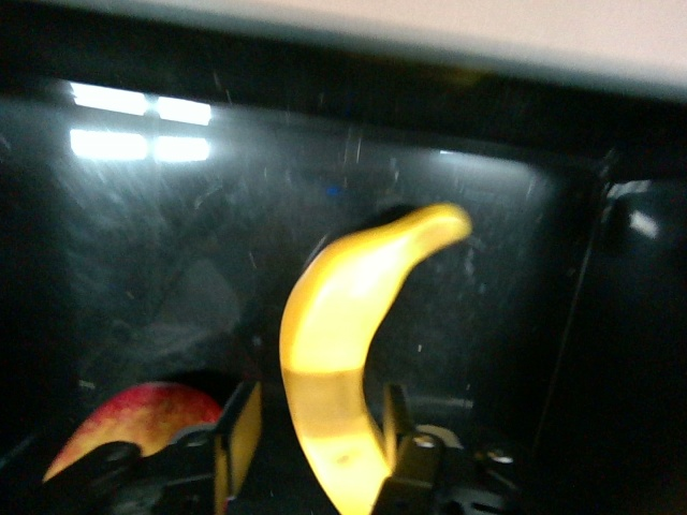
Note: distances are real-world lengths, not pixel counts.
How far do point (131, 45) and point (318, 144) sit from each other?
0.08 metres

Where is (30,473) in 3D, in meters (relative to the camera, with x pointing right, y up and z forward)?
(-0.171, -0.114, 0.223)

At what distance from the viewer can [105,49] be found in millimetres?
124

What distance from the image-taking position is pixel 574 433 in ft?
0.65

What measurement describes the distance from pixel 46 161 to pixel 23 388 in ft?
0.39

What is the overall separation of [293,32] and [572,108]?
0.294ft

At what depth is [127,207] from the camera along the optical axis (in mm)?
191

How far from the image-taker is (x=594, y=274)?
0.19 meters

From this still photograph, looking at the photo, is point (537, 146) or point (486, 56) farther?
point (537, 146)

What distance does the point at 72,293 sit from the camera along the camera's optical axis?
201 millimetres

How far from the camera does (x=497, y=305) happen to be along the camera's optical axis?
202 mm

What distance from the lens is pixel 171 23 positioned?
0.315 ft

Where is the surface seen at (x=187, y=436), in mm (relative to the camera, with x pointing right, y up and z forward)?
(-46, -50, 118)

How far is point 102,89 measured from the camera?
7.04 inches

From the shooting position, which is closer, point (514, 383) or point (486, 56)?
point (486, 56)

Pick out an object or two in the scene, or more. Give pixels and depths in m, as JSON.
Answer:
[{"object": "apple", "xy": [133, 424], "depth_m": 0.164}, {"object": "banana", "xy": [342, 364], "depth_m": 0.173}]

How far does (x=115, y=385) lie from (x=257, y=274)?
0.316ft

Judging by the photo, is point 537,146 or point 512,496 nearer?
point 512,496
